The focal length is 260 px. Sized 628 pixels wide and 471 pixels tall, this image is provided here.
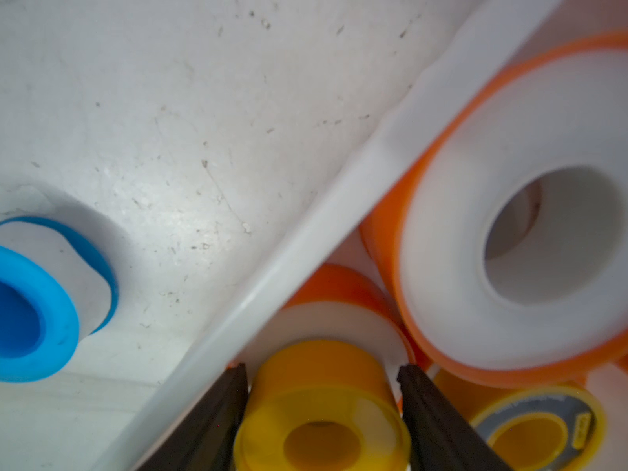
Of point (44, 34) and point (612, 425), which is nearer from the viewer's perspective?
point (44, 34)

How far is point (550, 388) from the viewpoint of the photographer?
0.270 feet

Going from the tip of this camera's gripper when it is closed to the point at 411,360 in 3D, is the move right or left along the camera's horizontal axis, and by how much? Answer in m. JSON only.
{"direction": "right", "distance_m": 0.034}

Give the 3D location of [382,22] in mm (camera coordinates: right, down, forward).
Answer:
(23, -67, 87)

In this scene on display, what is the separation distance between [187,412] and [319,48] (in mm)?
111

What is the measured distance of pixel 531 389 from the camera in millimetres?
82

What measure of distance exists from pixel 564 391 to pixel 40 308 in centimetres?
17.6

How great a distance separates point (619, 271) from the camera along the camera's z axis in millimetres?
59

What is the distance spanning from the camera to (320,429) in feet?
0.290

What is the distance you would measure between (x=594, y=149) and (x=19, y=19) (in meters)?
0.159

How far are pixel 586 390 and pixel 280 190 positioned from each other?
0.121 meters

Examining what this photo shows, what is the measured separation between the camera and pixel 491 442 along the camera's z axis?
0.091 metres

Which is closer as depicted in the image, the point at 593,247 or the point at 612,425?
the point at 593,247

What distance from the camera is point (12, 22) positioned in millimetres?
84

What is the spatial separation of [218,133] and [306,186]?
3.7cm

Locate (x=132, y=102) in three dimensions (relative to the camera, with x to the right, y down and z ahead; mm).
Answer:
(-63, -44, 93)

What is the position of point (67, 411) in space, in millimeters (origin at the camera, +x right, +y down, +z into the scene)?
(-125, 83, 139)

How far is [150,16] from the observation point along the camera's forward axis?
8.5 cm

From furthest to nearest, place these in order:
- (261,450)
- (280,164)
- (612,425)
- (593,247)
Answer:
(612,425)
(280,164)
(261,450)
(593,247)

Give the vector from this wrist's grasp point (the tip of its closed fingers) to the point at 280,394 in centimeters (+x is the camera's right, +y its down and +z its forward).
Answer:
(-1.2, -0.7, -2.0)

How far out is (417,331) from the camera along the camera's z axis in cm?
6.2

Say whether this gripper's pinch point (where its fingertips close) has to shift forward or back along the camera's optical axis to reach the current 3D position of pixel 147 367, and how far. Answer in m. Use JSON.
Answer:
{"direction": "forward", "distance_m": 0.035}

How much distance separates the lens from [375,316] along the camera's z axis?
0.301 ft

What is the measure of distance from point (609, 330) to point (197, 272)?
0.439 ft

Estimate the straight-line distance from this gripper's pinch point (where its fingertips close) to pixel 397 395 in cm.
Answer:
2.9

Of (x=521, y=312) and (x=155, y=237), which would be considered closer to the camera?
(x=521, y=312)

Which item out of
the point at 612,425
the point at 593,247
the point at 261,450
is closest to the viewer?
the point at 593,247
